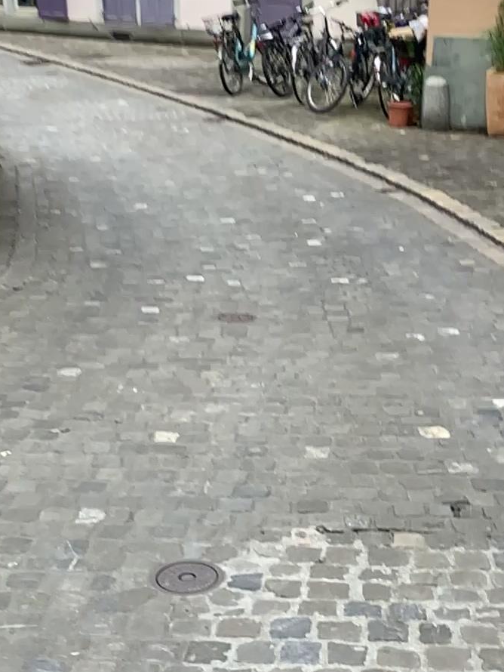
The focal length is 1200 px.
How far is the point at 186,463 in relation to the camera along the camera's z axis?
380 centimetres

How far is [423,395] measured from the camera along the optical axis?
4395mm

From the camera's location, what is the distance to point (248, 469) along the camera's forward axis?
3756mm

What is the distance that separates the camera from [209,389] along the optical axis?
4470 millimetres

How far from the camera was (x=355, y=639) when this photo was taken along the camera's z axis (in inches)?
109

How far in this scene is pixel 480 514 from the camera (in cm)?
342

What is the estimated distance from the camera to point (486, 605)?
9.52ft

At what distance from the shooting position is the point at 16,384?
4514mm

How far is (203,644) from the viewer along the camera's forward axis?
2747 mm
